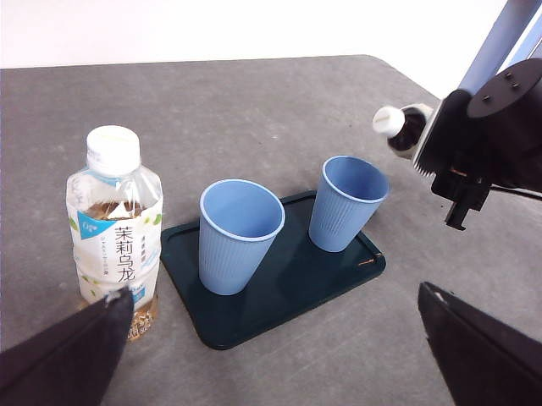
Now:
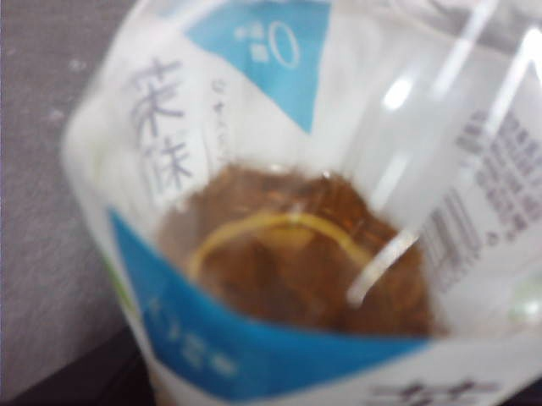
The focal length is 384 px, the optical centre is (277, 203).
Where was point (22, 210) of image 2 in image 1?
out of view
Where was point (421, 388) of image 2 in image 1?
on the gripper
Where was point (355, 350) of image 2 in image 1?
moved
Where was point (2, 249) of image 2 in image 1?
out of view
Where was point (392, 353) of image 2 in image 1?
on the gripper
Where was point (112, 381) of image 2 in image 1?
on the gripper
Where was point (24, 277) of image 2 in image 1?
out of view
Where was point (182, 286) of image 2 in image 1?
moved
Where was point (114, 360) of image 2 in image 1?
on the gripper
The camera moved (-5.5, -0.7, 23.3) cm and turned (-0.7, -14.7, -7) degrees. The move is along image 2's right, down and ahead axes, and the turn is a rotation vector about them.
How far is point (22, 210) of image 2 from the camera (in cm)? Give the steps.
Same point in image 1: out of view, so can't triangulate
Depth by eye ≈ 23.6 cm
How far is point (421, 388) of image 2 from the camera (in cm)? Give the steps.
Same point in image 1: it moves with the camera, so can't triangulate
Depth by eye ≈ 7.7 cm
